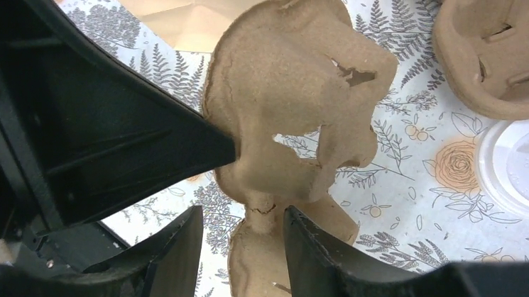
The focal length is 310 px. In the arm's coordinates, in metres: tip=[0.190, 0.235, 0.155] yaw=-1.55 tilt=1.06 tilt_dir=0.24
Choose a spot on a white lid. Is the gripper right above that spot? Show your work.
White lid: at (509, 150)
Going straight down, the gripper lands at: (259, 212)
Error right in the picture: about 0.157 m
Error up in the picture: about 0.046 m
Picture right, in the arm's axes = (cos(yaw), sin(yaw)) = (cos(-1.55), sin(-1.55)) = (0.021, -1.000)
Picture up, in the arm's axes = (-sin(yaw), cos(yaw)) = (1.000, 0.021)
Move = error right * picture right + error up * picture up = 0.157 * (0.021, -1.000) + 0.046 * (1.000, 0.021) = (0.049, -0.156) m
New position = tip + move = (0.190, 0.235) + (0.049, -0.156) = (0.239, 0.079) m
Distance to move = sqrt(0.049^2 + (-0.156)^2) = 0.164 m
Lined up (within 0.02 m)? 0.164 >= 0.02, so no
